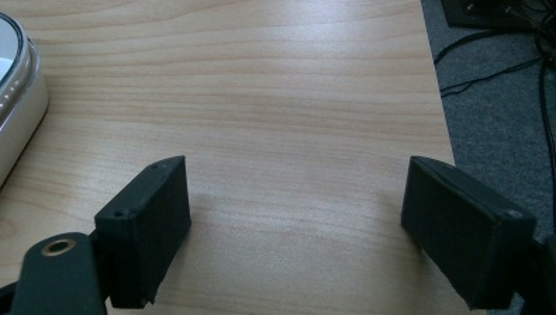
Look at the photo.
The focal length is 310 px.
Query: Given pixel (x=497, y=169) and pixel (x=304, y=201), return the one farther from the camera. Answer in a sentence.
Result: Comparing how far pixel (x=497, y=169) and pixel (x=304, y=201) are from the camera, the farther is pixel (x=497, y=169).
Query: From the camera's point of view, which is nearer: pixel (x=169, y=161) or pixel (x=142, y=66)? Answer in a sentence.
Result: Of the two, pixel (x=169, y=161) and pixel (x=142, y=66), the one nearest the camera is pixel (x=169, y=161).
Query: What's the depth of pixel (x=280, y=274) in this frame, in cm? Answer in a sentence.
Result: From where the picture was taken, pixel (x=280, y=274) is about 9.5 cm away.
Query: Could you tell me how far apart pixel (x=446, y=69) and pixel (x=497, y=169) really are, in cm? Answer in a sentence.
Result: Measured in 3D, the distance from pixel (x=446, y=69) to pixel (x=497, y=169) is 39.2 cm.
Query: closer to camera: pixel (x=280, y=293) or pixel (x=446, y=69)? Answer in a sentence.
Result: From the camera's viewpoint, the closer of pixel (x=280, y=293) and pixel (x=446, y=69) is pixel (x=280, y=293).
